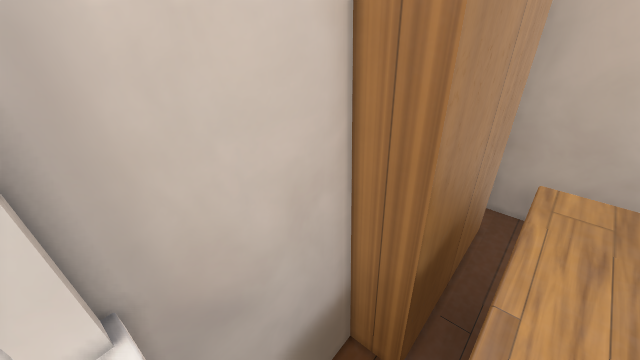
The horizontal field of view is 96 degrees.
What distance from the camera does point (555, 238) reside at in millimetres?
791

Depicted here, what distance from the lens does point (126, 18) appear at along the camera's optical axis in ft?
1.134

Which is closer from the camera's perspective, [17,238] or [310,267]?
[17,238]

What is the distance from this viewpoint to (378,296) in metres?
1.061

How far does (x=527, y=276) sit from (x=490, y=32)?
0.581 metres

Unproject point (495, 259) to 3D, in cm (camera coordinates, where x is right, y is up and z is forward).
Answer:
(100.9, -45.7, 167.1)

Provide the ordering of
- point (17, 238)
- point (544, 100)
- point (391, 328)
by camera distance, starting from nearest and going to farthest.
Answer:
point (17, 238)
point (391, 328)
point (544, 100)

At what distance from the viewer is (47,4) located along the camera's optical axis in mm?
294

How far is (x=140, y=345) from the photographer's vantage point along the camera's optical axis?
504 millimetres

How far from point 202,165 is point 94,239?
17.7cm

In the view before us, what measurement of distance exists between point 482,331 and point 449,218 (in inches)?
18.48

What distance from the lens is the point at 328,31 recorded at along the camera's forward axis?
60.9 cm

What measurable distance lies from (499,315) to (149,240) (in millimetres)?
694

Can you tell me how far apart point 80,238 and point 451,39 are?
2.221ft

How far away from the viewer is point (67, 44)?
12.37 inches

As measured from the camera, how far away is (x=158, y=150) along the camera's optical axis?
0.422 metres

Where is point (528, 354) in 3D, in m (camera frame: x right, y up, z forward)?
(0.393, -0.329, 0.548)

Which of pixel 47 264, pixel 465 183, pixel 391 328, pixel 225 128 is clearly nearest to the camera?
pixel 47 264

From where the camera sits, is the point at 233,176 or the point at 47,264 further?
the point at 233,176

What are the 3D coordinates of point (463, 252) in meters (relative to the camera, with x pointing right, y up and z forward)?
(0.811, -0.410, 1.644)

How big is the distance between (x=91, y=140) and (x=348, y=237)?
784mm

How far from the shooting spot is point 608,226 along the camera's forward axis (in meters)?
0.820

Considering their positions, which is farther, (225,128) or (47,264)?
(225,128)
